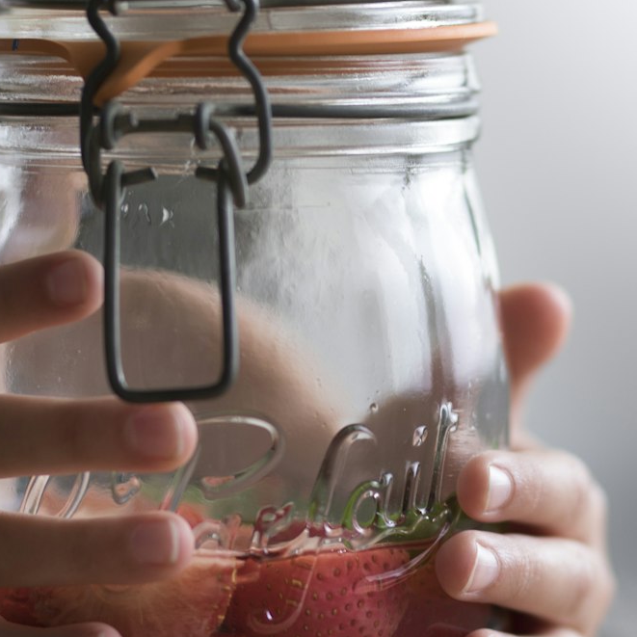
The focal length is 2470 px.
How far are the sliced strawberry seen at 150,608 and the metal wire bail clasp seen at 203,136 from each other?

3.4 inches

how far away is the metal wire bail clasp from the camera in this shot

17.2 inches

